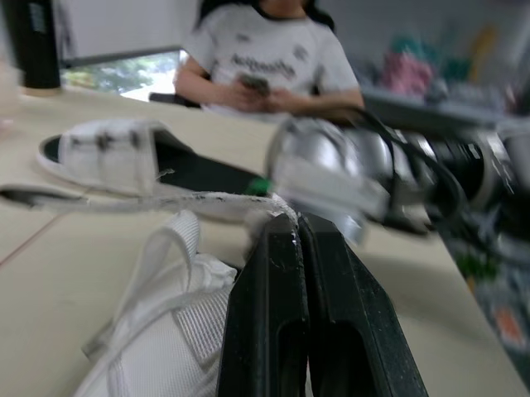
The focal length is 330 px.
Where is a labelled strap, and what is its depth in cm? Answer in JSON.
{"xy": [109, 155], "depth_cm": 32.1}
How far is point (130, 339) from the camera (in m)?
0.153
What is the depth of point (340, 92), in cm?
100.6
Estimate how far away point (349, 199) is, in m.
0.164
